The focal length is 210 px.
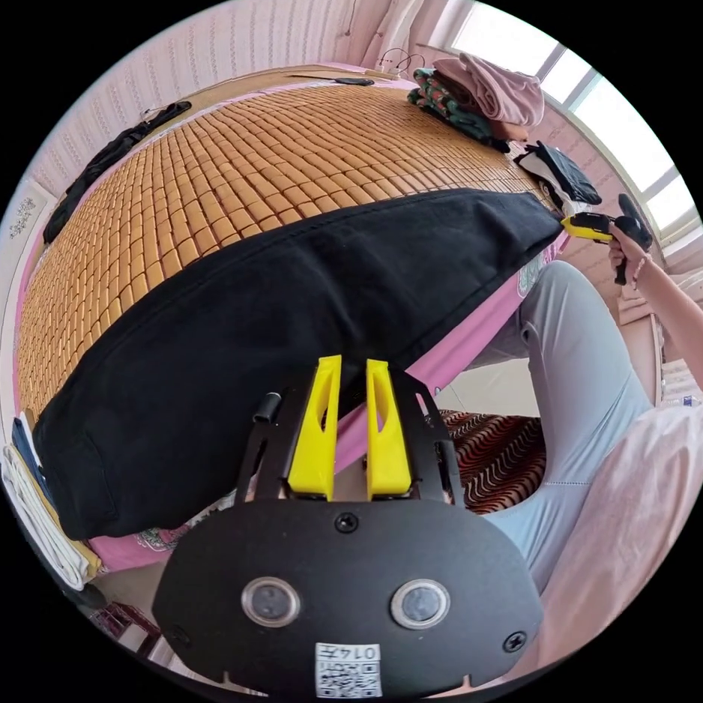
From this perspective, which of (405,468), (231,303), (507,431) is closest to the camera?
(405,468)

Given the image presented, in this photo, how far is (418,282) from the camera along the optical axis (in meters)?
0.21

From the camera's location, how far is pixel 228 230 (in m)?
0.20

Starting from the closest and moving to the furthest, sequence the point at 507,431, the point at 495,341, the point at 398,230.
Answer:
the point at 398,230
the point at 507,431
the point at 495,341

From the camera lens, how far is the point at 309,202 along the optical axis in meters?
0.23

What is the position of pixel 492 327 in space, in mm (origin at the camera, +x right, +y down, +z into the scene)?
(197, -35, 257)

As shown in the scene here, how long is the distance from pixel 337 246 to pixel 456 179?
0.31 m

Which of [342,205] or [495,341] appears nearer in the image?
[342,205]

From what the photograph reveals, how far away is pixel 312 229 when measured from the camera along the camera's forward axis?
7.84 inches

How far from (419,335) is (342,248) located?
0.378 feet

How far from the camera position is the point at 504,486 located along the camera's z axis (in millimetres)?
231

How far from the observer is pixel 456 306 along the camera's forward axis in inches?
8.41

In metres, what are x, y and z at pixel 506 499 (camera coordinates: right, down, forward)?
(0.223, 0.212, 0.207)

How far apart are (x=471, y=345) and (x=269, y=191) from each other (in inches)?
13.28

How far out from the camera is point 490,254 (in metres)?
0.24

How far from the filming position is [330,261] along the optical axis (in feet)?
0.64

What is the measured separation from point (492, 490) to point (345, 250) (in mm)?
390

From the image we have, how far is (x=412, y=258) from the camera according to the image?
0.21 metres

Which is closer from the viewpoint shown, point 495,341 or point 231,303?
point 231,303

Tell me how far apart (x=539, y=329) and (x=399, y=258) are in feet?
0.98

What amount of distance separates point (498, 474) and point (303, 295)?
38.7 centimetres

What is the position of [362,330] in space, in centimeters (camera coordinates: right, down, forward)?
(1.0, -1.8, 18.6)

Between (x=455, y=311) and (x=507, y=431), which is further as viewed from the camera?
(x=507, y=431)
